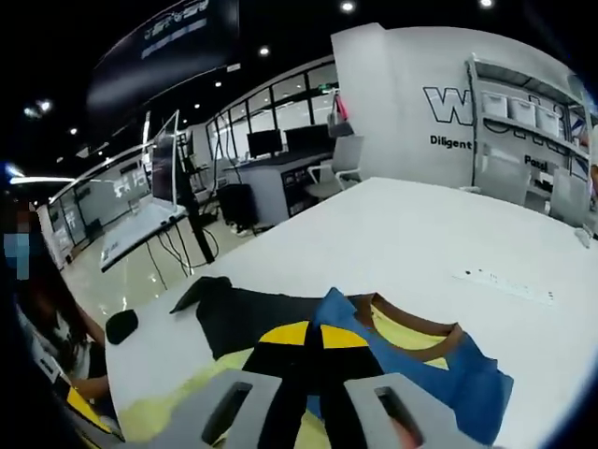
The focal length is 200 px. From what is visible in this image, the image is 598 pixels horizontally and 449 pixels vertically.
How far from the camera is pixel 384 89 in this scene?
180.5cm

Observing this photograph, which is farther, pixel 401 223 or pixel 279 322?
pixel 401 223

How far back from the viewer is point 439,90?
1462mm

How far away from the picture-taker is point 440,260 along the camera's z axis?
32.0 cm

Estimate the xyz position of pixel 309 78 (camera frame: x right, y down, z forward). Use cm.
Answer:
(-1.6, -290.9, 283.5)

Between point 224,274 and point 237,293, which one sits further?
point 224,274

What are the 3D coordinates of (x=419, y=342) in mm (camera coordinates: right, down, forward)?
(131, 131, 187)

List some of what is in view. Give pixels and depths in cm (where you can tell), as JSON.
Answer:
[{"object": "white power strip", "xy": [505, 281]}, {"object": "dark sleeve", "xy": [243, 313], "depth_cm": 27.2}]

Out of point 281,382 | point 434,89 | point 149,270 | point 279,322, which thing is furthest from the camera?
point 149,270

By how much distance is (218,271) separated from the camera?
1.267 feet

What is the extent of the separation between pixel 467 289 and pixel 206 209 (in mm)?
3927

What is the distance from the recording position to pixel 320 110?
3.067 m

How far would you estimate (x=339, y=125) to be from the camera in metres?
2.158

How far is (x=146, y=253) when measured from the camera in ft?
7.328

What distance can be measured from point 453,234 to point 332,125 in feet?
7.516

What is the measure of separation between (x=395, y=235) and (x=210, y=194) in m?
3.929

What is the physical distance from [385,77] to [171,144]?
250.3cm

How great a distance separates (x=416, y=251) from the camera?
360mm
